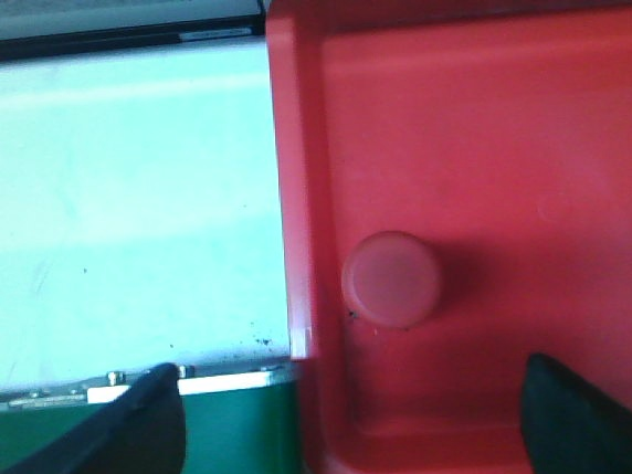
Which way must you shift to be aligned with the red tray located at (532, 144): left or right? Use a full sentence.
In this image, the red tray sits on the gripper's right.

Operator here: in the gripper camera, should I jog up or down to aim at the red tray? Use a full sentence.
For the jaws to point directly at the red tray, the camera frame direction is up.

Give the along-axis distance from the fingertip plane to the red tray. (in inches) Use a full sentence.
Counting only the direction the gripper points, the red tray is ahead of the jaw tips by 7.5 inches.

